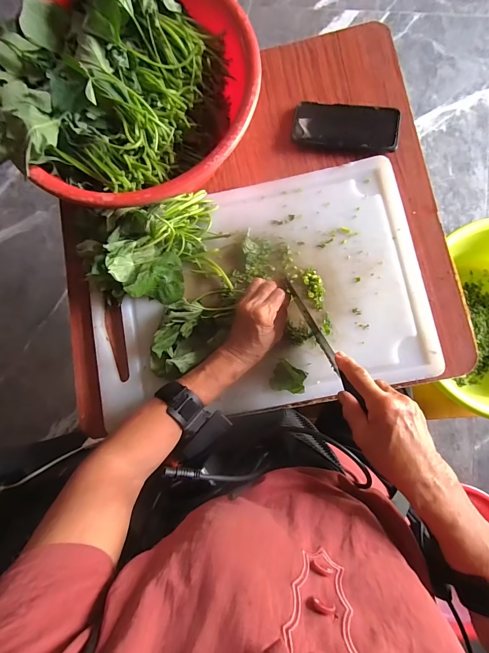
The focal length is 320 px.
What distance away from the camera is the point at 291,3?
1.10 metres

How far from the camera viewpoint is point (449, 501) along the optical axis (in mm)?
282

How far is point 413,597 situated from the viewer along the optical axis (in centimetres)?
24.7

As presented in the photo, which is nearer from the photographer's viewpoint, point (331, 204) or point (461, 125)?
point (331, 204)

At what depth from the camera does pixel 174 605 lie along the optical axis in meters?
0.21

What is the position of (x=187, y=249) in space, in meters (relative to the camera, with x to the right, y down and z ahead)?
(-0.083, -0.113, 0.483)

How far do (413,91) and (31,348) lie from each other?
143.1 centimetres

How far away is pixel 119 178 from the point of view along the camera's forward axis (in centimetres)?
42.6

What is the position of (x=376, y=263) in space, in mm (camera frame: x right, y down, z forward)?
(193, -92, 460)

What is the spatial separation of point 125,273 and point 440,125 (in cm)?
111.0

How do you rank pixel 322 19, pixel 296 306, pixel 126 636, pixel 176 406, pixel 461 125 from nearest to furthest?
pixel 126 636, pixel 176 406, pixel 296 306, pixel 461 125, pixel 322 19

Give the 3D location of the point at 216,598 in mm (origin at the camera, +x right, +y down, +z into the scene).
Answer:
(-18, 176, 207)

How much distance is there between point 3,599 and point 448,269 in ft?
1.90

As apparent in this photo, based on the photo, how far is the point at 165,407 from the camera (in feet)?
1.26

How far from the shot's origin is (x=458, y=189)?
0.97 m

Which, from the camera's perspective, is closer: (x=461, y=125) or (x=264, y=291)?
(x=264, y=291)

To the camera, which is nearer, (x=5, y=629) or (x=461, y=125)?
(x=5, y=629)

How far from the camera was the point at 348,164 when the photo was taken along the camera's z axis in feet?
1.61

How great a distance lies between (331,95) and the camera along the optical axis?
0.52 m

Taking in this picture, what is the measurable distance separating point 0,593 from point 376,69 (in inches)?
29.81

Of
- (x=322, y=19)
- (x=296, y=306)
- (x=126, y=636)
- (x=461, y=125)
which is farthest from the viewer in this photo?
(x=322, y=19)

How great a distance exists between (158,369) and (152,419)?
108 millimetres

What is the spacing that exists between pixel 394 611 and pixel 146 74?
2.079ft
